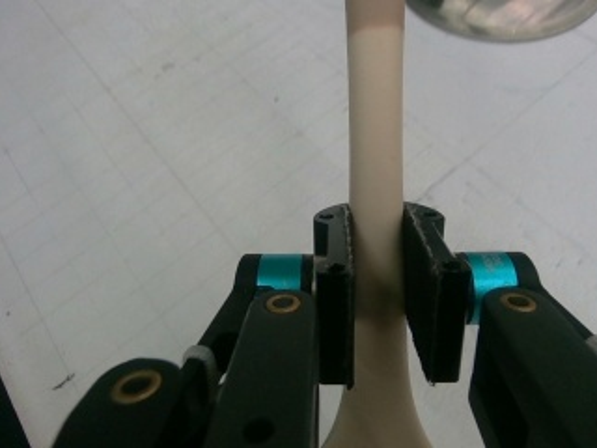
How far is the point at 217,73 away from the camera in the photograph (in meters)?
0.267

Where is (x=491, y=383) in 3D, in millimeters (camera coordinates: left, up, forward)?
(-32, -27, 65)

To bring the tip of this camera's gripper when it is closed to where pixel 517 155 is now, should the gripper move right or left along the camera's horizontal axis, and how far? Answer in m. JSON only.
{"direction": "right", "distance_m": 0.099}

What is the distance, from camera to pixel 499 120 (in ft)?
0.716

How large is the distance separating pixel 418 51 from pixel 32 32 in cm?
28.0

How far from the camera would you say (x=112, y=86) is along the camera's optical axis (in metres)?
0.276

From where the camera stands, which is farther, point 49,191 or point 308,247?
point 49,191

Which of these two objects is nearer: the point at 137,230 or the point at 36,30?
the point at 137,230

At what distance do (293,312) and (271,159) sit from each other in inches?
6.79

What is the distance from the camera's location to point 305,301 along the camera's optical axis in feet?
0.229

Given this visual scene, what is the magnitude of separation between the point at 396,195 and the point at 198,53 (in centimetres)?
22.7

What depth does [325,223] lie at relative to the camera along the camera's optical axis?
0.329 feet

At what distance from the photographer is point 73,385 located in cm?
19.8

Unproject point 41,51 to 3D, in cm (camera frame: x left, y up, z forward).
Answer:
(18.1, 12.3, 30.2)

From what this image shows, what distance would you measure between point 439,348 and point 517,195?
151mm

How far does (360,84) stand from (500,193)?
13.6cm

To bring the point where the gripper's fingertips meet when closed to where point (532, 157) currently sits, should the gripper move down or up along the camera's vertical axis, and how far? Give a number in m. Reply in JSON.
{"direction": "up", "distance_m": 0.044}

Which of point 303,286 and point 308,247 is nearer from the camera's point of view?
point 303,286

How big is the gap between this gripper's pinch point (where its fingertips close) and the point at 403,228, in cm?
1.5

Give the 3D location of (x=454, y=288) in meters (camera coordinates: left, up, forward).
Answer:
(-0.029, -0.012, 0.074)

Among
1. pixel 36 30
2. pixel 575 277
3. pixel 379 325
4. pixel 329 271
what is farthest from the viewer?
pixel 36 30

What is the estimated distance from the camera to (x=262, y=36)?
0.276 metres

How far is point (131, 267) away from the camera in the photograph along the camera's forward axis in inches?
8.64

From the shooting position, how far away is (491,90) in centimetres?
22.8

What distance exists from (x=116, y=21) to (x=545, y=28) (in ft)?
0.964

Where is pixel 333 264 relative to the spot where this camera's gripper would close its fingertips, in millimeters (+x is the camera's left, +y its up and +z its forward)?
(12, 1, -31)

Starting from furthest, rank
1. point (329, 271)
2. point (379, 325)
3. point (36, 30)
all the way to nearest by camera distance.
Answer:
point (36, 30) → point (379, 325) → point (329, 271)
